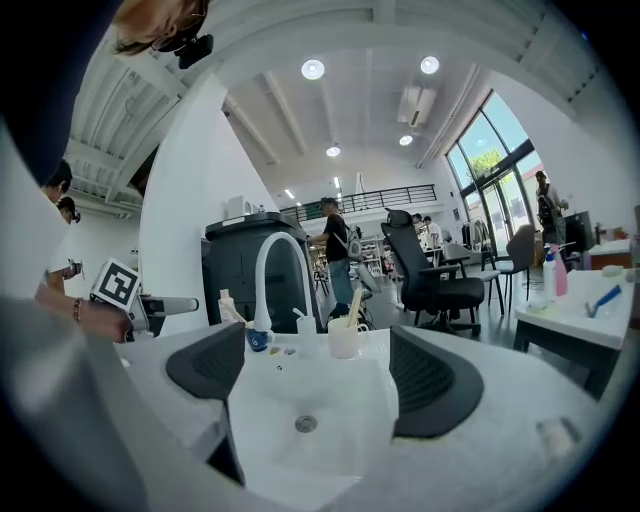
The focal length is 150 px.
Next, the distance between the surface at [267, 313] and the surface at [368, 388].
approximately 0.258 m

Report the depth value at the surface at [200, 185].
approximately 0.688 m

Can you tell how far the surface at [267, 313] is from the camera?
approximately 0.235 m

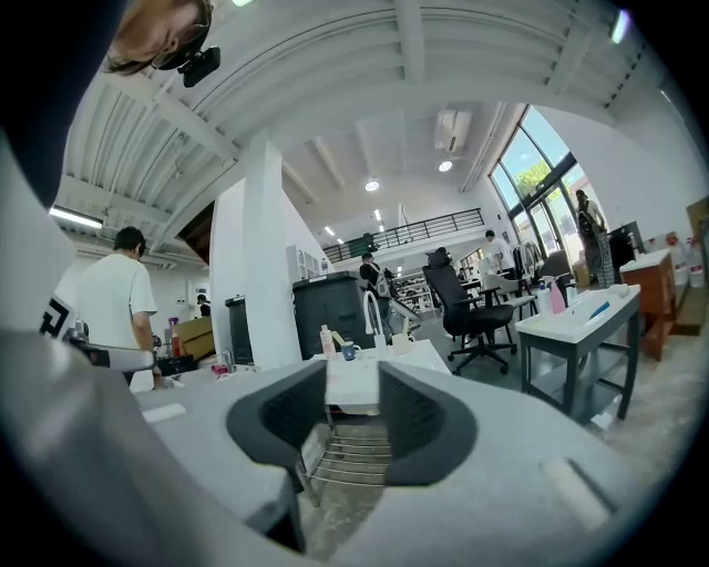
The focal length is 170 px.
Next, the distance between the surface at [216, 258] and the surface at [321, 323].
approximately 1.356 m

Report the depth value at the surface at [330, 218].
approximately 6.498 m

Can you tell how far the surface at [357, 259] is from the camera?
approximately 6.404 m

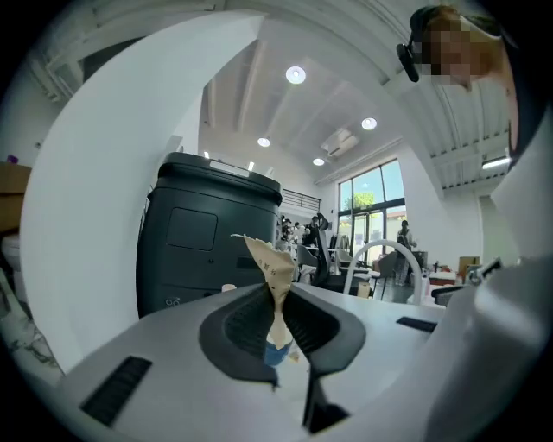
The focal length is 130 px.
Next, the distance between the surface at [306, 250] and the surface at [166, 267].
approximately 1.557 m

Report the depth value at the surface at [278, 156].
approximately 5.885 m

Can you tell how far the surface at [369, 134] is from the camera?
approximately 3.810 m

